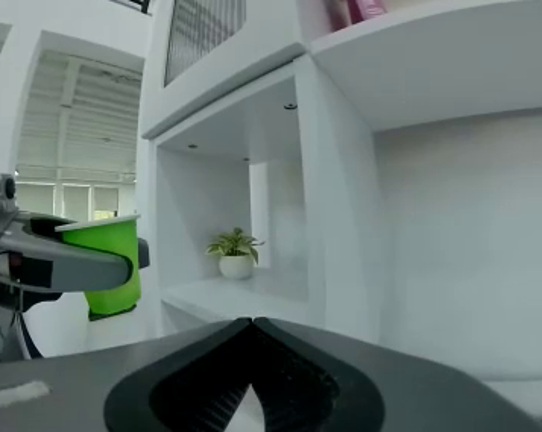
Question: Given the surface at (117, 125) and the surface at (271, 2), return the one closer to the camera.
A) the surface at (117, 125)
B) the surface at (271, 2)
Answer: B

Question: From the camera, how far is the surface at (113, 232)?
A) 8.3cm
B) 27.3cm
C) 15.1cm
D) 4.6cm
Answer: C

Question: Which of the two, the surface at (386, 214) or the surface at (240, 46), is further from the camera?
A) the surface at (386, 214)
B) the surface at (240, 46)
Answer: A

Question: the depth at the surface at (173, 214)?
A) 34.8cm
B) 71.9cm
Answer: A

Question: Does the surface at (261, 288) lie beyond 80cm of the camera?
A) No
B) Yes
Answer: A

